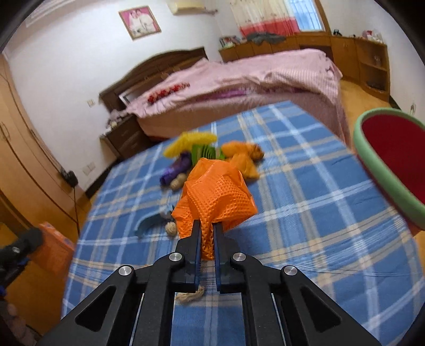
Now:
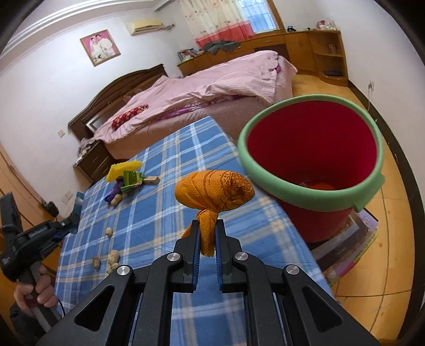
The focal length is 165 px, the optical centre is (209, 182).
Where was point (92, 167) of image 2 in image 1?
[120, 140]
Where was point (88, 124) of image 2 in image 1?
[121, 96]
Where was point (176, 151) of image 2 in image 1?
[265, 131]
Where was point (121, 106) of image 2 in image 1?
[157, 82]
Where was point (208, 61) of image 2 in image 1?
[251, 51]
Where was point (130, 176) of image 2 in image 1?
[204, 152]
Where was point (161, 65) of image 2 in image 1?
[202, 48]
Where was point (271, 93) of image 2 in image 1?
[335, 94]
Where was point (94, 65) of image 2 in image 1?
[133, 39]
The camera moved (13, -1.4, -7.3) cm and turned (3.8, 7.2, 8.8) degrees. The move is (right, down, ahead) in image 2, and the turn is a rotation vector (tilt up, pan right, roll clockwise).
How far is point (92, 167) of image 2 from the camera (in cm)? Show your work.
Same point in image 1: (120, 140)
Lens distortion: too large to triangulate
Depth ≈ 155.4 cm
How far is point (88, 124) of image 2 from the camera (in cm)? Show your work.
Same point in image 1: (121, 96)
Lens distortion: too large to triangulate
Depth ≈ 162.6 cm
